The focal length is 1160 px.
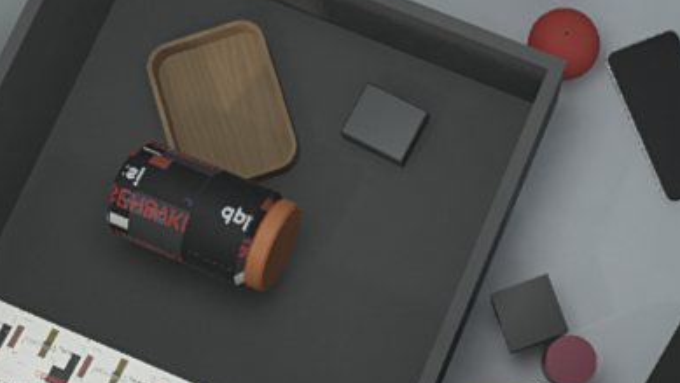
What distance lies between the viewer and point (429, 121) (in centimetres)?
98.4

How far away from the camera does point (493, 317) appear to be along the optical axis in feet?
3.124

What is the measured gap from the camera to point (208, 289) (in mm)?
983

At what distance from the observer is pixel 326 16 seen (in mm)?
993

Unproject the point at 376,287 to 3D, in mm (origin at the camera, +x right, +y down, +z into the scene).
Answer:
(31, 79, 965)

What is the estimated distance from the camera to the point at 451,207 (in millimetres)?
969

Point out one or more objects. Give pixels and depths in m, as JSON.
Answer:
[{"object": "tray", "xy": [226, 102], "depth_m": 1.005}]

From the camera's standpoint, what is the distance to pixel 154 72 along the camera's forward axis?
100.3 centimetres

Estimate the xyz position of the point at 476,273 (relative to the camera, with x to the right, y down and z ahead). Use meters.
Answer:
(0.099, 0.060, 0.841)

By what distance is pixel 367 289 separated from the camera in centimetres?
96.6

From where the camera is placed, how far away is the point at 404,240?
3.180 feet
